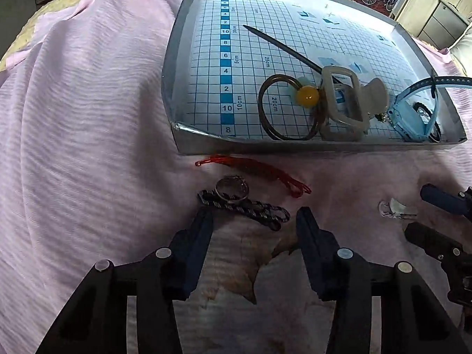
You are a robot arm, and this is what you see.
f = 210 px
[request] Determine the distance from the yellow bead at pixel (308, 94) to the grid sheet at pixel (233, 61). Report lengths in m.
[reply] 0.074 m
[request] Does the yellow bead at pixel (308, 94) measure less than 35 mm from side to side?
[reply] yep
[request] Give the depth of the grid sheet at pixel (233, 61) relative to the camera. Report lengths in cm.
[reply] 17.6 cm
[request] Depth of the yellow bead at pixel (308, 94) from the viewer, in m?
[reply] 0.153 m
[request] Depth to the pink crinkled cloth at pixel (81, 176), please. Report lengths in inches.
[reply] 3.5 in
